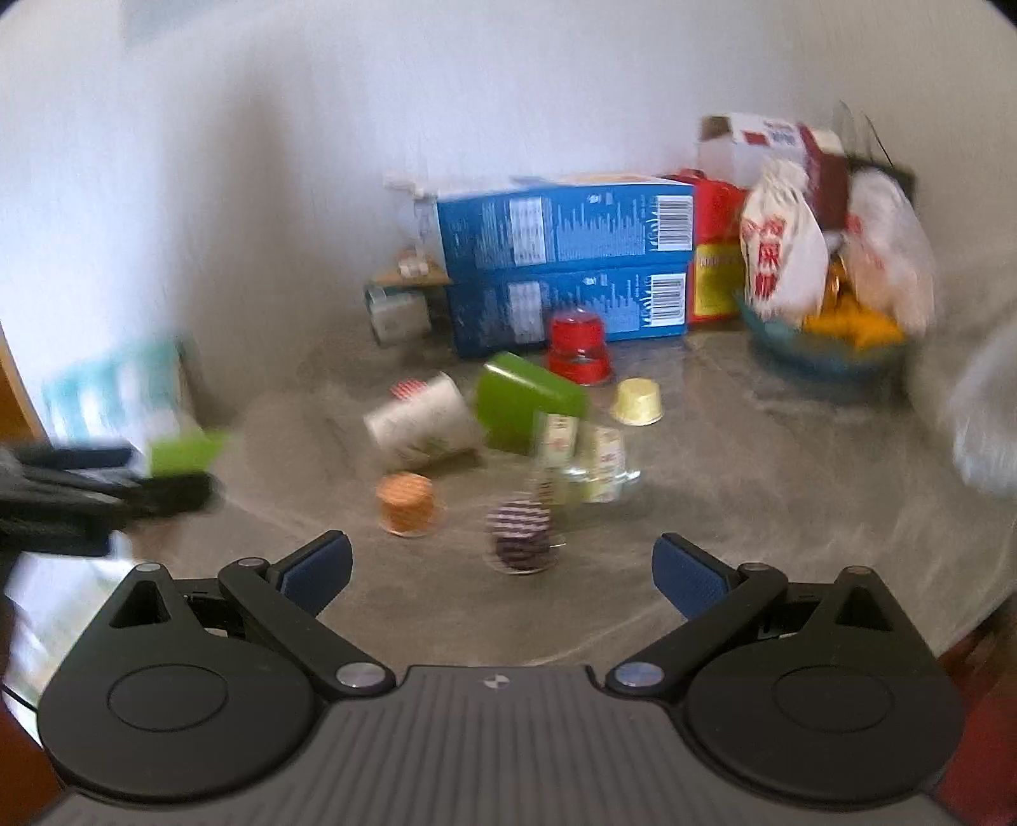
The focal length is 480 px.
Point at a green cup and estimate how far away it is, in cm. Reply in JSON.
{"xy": [525, 401], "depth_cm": 38.2}
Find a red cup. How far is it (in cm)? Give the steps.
Position in the image: (577, 347)
Endpoints: (548, 346), (606, 346)
Apparent size = 606 - 548 = 58 px
True size ~ 6.0 cm
Distance = focal length * true size / apparent size = 480 * 6.0 / 58 = 49.7 cm
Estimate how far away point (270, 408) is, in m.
0.539
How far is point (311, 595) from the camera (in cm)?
10.1
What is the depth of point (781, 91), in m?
0.605
